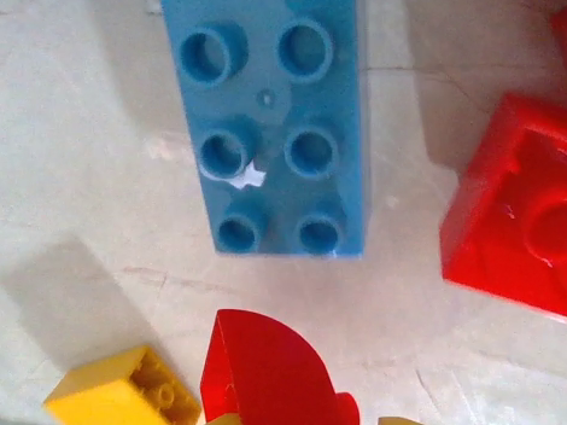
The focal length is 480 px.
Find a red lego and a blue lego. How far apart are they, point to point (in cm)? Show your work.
Red lego: at (559, 220), depth ≈ 8.0 cm
Blue lego: at (269, 45), depth ≈ 7.5 cm
Difference in the image plane ≈ 5.6 cm
Depth difference = 8.0 - 7.5 = 0.5 cm
Distance = √(difference in the image plane² + depth difference²) = √(5.6² + 0.5²) = 5.6 cm
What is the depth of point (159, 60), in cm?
10.0
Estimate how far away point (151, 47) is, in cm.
9.9
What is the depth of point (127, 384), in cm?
13.8
